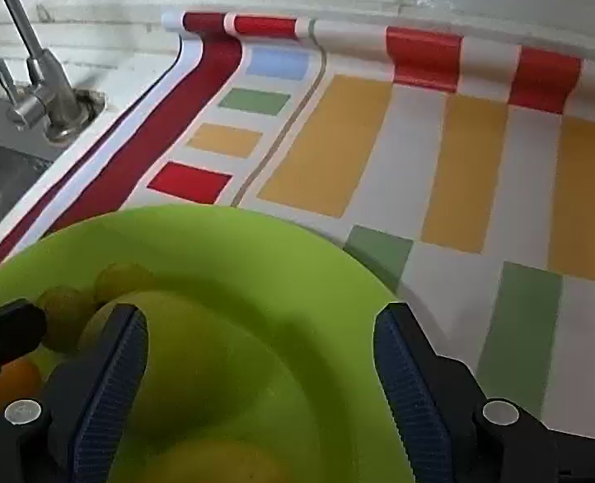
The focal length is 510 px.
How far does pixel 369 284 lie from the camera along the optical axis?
0.183 meters

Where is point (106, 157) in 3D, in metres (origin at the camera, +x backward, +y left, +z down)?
(-0.283, 0.113, -0.048)

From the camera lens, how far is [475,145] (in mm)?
249

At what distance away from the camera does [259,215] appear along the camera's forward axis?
0.210 meters

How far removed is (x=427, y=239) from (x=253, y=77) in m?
0.164

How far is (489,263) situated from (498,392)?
5.8 cm

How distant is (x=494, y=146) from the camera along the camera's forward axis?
0.247 m

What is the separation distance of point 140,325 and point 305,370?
80 millimetres

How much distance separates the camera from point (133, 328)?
0.109 meters

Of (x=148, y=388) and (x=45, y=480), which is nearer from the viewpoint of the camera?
(x=45, y=480)

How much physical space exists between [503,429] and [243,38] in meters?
0.286

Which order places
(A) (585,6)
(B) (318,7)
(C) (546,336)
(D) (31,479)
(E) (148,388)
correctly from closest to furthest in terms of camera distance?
(D) (31,479), (E) (148,388), (C) (546,336), (A) (585,6), (B) (318,7)

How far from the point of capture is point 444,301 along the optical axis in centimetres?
19.8

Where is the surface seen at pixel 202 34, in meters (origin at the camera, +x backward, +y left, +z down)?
(-0.314, 0.063, -0.138)

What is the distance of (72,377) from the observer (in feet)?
0.288

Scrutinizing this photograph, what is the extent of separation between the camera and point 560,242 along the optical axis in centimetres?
20.6

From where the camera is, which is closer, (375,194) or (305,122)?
(375,194)

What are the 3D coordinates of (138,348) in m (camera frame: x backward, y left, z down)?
(-0.112, 0.036, 0.025)

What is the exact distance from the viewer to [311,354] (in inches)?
7.06

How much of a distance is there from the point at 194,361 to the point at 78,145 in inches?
7.78

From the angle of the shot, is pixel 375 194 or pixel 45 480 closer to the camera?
pixel 45 480

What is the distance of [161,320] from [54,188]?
15.9cm

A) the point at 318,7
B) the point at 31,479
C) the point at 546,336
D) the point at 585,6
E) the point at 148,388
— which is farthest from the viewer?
the point at 318,7
